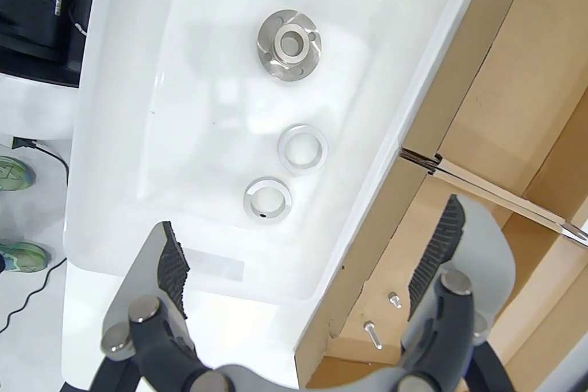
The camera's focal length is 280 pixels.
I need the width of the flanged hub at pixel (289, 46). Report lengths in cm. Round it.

~6 centimeters

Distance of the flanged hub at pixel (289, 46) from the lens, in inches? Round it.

~9 inches

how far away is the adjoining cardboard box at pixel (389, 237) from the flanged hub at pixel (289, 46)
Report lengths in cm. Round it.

~19 centimeters

